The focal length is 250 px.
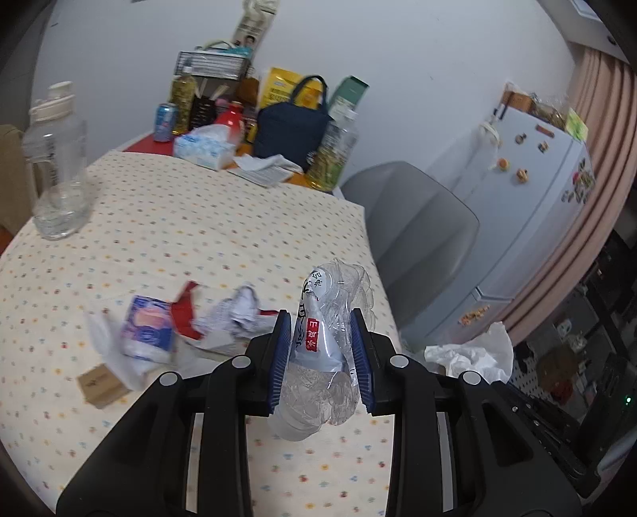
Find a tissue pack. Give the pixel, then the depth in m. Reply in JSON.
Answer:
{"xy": [204, 149], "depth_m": 0.484}

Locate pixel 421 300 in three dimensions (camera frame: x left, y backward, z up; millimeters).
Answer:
(-274, -600, -121)

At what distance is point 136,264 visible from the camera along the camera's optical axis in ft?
0.855

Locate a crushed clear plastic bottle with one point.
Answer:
(327, 318)

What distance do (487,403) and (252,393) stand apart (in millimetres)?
72

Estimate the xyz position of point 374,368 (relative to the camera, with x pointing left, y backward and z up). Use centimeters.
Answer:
(-1.9, -7.5, -3.8)

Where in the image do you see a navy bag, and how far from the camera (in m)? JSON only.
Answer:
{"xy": [292, 123], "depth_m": 0.604}

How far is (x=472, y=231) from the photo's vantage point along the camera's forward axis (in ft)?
1.907

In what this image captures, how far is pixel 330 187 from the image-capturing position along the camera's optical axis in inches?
26.00

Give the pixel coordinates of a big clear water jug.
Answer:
(59, 171)

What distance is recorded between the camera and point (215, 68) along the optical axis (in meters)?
0.603

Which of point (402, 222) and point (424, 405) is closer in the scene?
point (424, 405)

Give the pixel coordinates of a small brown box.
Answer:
[101,384]

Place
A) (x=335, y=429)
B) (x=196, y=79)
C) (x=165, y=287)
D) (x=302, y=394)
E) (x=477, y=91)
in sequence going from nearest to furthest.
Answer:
(x=302, y=394)
(x=335, y=429)
(x=165, y=287)
(x=196, y=79)
(x=477, y=91)

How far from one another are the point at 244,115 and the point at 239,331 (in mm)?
820

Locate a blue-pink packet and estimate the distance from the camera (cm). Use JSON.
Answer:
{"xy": [147, 326], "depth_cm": 19.4}

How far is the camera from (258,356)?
0.270 feet

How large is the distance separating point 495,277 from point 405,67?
3.263 ft

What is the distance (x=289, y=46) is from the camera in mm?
686

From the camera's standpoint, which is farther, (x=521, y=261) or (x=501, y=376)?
(x=521, y=261)

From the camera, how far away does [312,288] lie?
0.119 meters

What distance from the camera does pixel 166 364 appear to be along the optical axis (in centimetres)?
19.3

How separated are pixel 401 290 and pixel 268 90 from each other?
0.770 m
